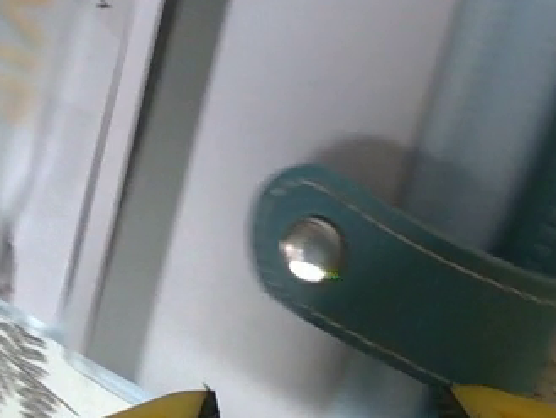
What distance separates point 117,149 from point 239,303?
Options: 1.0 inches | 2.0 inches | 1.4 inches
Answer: 1.4 inches
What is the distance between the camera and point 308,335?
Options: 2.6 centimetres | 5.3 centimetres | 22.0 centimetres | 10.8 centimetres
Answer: 10.8 centimetres
